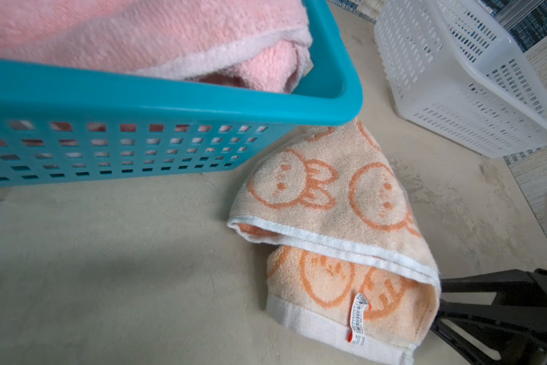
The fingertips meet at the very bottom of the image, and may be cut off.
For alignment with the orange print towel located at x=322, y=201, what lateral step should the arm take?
1.2 in right
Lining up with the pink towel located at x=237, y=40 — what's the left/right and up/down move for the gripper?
0.6 in left / 3.9 in up
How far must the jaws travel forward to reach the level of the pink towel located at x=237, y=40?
2.2 in
